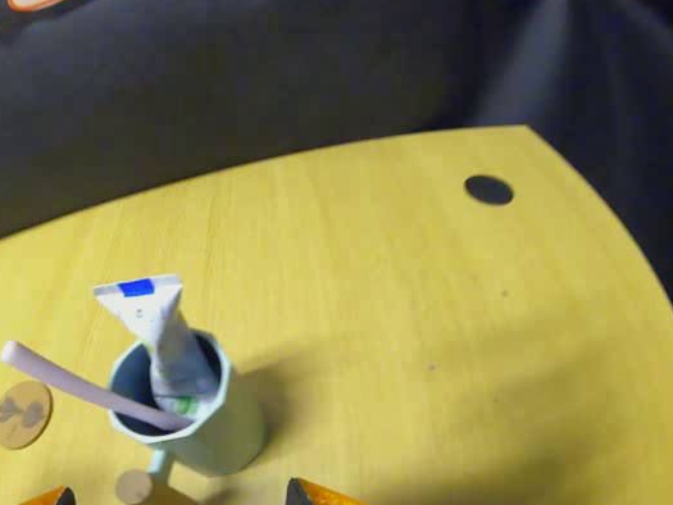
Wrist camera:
Question: Which one's nearer, the spot at pixel (296, 236) or the toothpaste tube at (163, 342)?
Answer: The toothpaste tube at (163, 342)

Question: Along the viewing direction, how far away is the wooden desktop at (445, 362)? A rough figure will do.
Answer: 0.30 metres

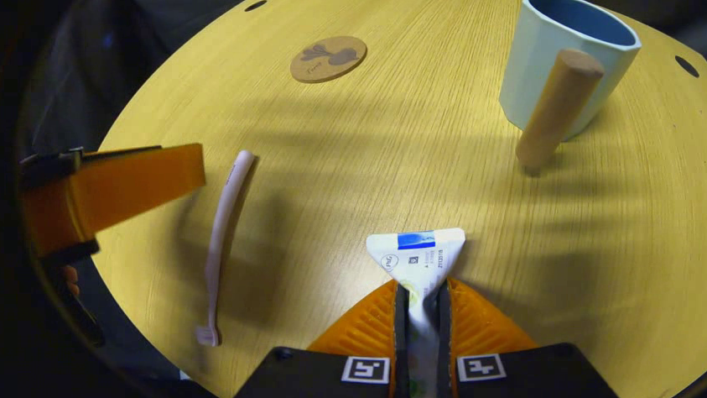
Question: Which one's nearer, the spot at pixel (262, 197) or the cup at (534, 65)?
Answer: The cup at (534, 65)

Question: Along the viewing direction, how far away is the toothpaste at (421, 254)? A rough figure will do.
Answer: 0.13 metres

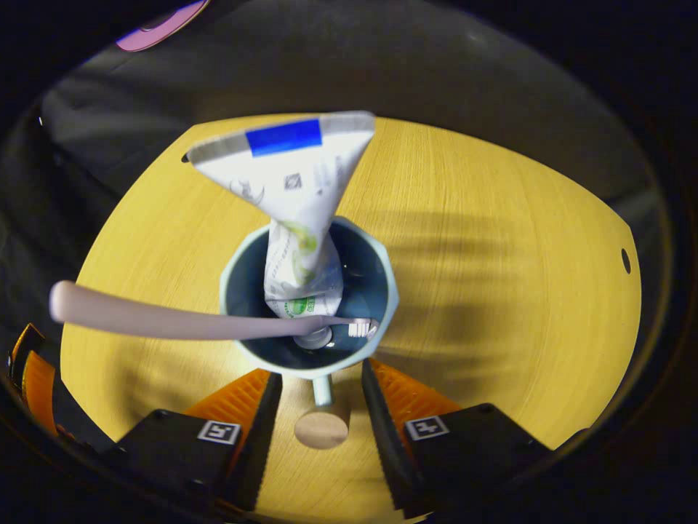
Question: Which one's nearer, the spot at pixel (201, 222) or the counter at (508, 291)?
Answer: The counter at (508, 291)

Question: Along the viewing direction, how far away is the spot at pixel (464, 280)? A rough figure will do.
Answer: 0.21 metres

